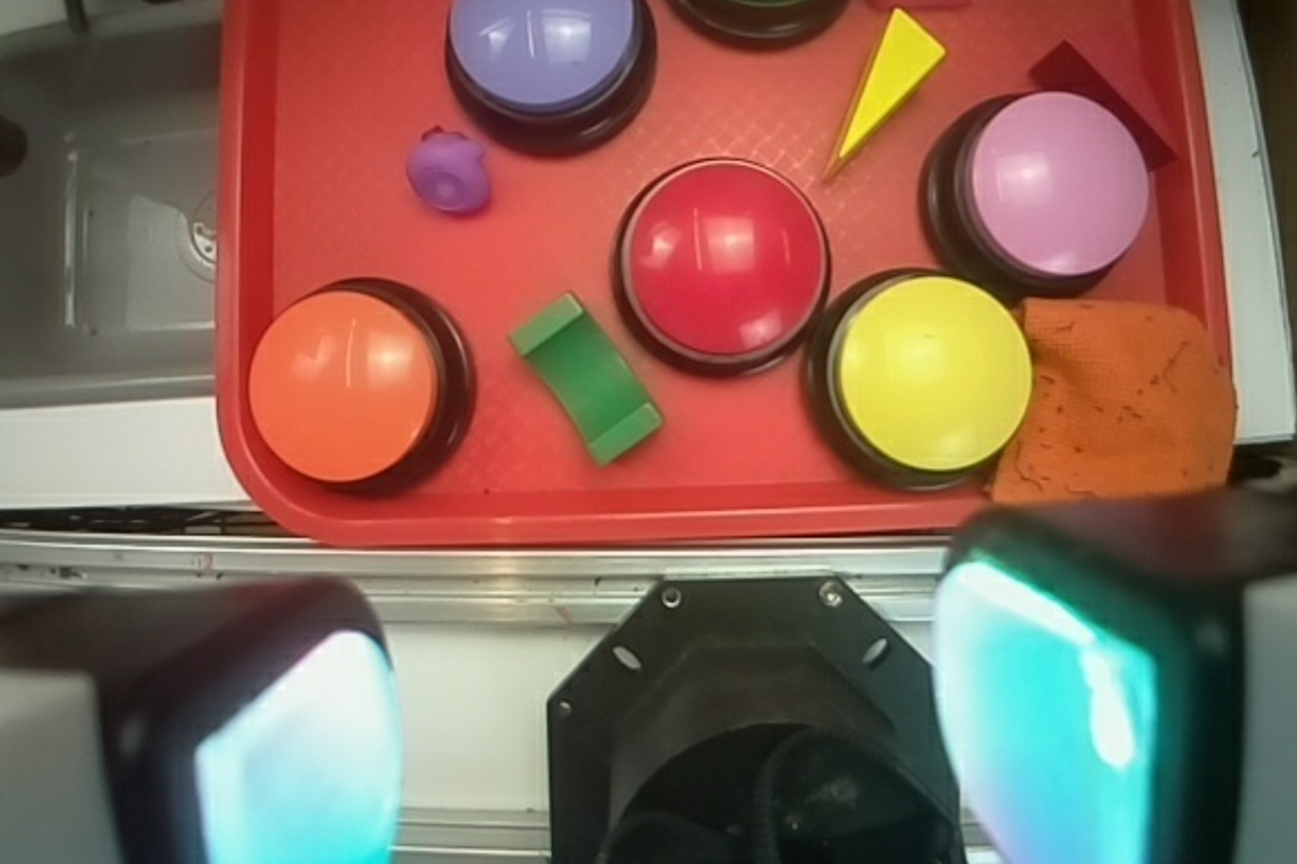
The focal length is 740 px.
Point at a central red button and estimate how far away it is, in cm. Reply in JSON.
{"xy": [724, 262], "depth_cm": 27.6}
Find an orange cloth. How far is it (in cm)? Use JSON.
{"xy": [1121, 402], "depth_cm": 26.9}
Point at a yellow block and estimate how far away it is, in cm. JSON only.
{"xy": [891, 79], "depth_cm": 27.7}
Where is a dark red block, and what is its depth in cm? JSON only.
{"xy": [1103, 85], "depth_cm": 27.9}
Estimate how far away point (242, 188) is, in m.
0.30
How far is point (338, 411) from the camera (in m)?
0.28
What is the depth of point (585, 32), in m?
0.28
